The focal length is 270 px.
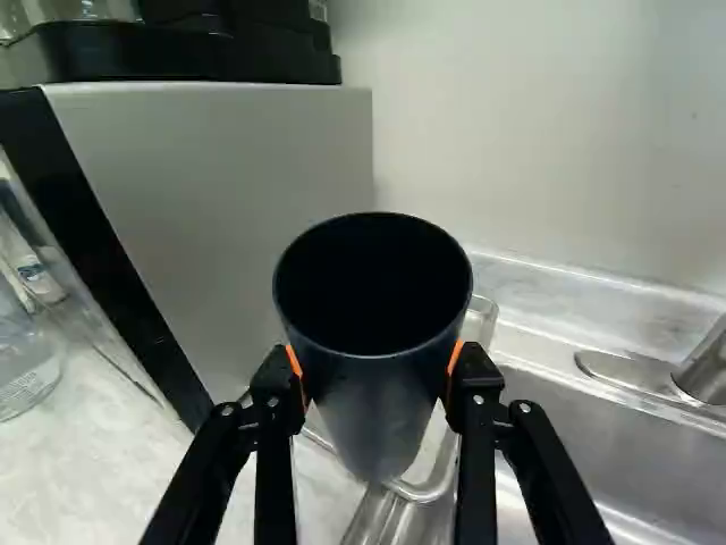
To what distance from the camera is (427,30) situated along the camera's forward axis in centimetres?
34.5

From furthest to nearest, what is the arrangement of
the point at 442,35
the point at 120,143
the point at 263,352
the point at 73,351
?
the point at 73,351
the point at 442,35
the point at 263,352
the point at 120,143

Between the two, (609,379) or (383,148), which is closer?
(609,379)

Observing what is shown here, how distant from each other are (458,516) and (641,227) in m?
0.44

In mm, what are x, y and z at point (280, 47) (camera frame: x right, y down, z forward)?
(-85, -216, 241)

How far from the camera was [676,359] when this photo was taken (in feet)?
1.16

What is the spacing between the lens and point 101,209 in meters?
0.15

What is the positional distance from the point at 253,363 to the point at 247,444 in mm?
207

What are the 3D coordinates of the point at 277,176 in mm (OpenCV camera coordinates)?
(-89, -98, 246)

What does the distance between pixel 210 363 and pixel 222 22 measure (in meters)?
0.29

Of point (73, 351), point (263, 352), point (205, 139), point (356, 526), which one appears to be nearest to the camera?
point (205, 139)

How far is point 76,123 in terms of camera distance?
128mm

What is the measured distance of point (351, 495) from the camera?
24.1 centimetres

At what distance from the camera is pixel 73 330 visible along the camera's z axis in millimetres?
411

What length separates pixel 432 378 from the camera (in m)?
0.10

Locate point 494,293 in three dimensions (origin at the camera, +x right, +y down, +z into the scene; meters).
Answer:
(0.203, 0.018, 0.449)

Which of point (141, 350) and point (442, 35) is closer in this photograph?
point (141, 350)

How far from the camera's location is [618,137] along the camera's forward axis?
30.9cm

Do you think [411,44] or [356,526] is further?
[411,44]

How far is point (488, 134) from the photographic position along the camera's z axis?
14.61 inches

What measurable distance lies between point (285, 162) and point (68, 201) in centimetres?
15.4

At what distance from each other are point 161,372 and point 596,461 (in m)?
0.51

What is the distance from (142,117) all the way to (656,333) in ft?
1.95
